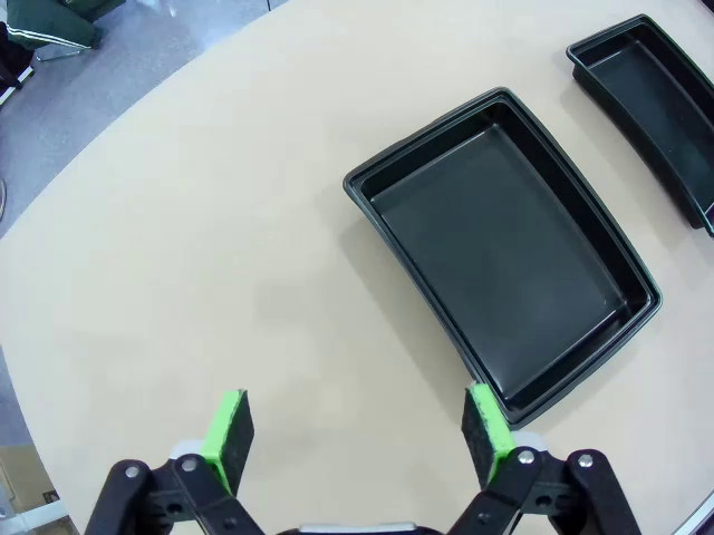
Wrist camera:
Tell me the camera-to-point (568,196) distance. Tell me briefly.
The depth is 0.250m.

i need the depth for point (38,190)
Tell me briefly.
It's roughly 1.300m from the lens.

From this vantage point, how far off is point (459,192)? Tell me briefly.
Estimated at 0.271m.

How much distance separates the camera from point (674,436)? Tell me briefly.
Point (674,436) sits about 0.219m away.

